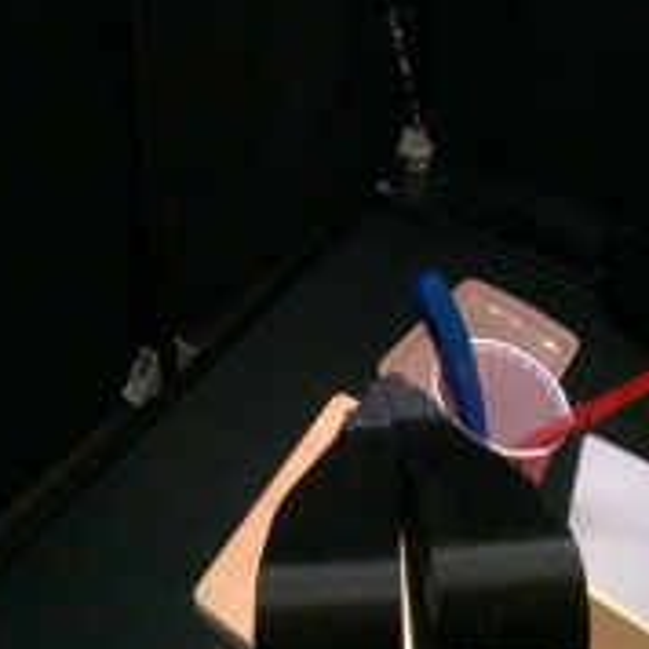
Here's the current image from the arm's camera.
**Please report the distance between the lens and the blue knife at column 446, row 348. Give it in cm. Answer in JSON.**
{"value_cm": 38.3}

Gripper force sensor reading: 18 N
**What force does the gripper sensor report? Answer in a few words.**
18 N

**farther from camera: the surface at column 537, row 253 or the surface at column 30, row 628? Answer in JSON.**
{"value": "surface at column 537, row 253"}

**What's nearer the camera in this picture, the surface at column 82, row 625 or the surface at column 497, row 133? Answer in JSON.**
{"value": "surface at column 82, row 625"}

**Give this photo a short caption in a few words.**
Gripper near utensils on black surface

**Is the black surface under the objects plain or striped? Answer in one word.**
Plain

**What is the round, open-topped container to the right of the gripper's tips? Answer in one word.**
Cup

